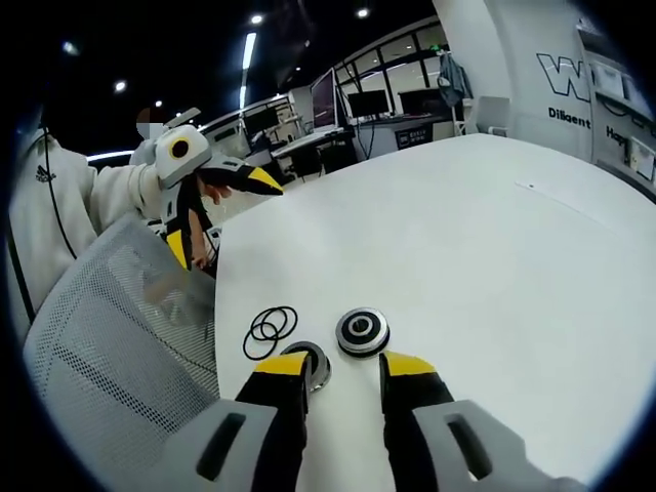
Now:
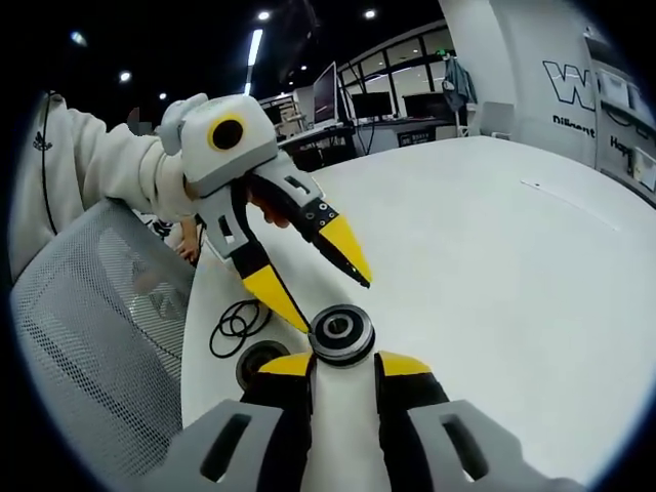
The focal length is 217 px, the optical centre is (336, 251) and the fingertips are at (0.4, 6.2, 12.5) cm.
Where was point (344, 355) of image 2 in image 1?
[367, 349]
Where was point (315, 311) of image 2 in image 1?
[337, 314]
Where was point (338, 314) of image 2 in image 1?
[360, 315]
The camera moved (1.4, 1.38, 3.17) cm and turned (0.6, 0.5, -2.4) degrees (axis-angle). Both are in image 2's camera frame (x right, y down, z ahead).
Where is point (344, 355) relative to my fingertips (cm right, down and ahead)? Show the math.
In image 1: (367, 349)
Lens distortion: too large to triangulate
Depth by eye: about 11.8 cm
Right of the camera: about 0.5 cm
Down from the camera: about 6.2 cm
From the fingertips = (right, down, depth) - fingertips = (0.5, 6.2, 11.8) - (0.4, 6.2, 12.5) = (0.1, 0.0, -0.7) cm
Would the fingertips close on that exact spot? yes
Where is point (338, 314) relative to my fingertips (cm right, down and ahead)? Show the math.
In image 1: (360, 315)
Lens distortion: too large to triangulate
Depth by eye: about 14.0 cm
Right of the camera = (x - centre x) * depth / focal length = (338 - 336) * 14.0 / 217 = 0.1 cm
Down from the camera = (y - centre y) * depth / focal length = (314 - 251) * 14.0 / 217 = 4.1 cm
From the fingertips = (right, down, depth) - fingertips = (0.1, 4.1, 14.0) - (0.4, 6.2, 12.5) = (-0.3, -2.1, 1.5) cm
Would the fingertips close on that exact spot? no
